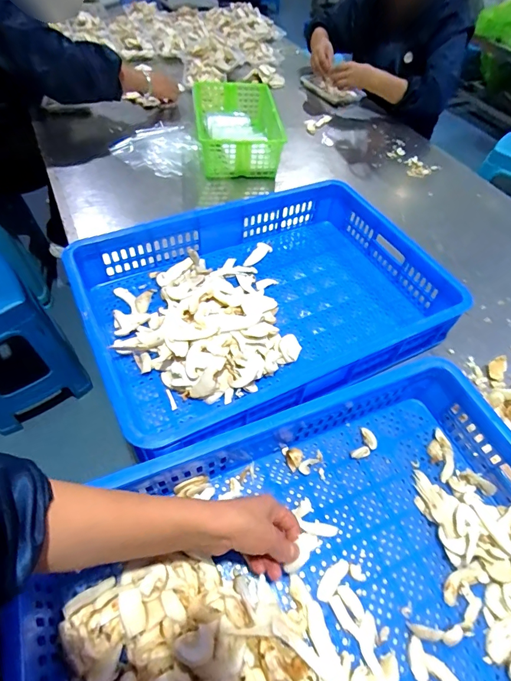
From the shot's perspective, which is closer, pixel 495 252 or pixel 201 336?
pixel 201 336

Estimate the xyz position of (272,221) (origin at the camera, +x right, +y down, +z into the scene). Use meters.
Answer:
(0.036, -0.258, 0.829)

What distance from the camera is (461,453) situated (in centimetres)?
57.0

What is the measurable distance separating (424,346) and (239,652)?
53.3 centimetres

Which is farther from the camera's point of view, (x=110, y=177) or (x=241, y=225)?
(x=110, y=177)

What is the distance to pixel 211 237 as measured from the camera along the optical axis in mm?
779

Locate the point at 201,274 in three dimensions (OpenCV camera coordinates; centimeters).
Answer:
(-10.4, -12.7, 74.1)

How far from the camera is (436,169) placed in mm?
1085

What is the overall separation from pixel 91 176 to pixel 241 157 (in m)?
0.381

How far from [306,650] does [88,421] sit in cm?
118.7

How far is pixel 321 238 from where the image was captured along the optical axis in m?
0.890

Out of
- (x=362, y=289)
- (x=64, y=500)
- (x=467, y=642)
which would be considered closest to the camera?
(x=64, y=500)

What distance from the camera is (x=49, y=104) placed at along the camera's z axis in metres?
1.072

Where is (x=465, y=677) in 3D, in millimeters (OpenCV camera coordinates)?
(235, 376, 429)

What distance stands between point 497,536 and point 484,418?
0.144 m

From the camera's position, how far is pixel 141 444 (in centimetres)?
45.0

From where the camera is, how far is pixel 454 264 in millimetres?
879

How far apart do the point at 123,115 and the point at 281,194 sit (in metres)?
0.707

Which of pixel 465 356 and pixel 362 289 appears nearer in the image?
pixel 465 356

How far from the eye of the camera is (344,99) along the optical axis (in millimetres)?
1317

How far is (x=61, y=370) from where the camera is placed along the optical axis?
4.107ft

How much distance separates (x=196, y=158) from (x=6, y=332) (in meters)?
0.693

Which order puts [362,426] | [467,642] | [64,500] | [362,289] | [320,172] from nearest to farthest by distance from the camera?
[64,500] < [467,642] < [362,426] < [362,289] < [320,172]
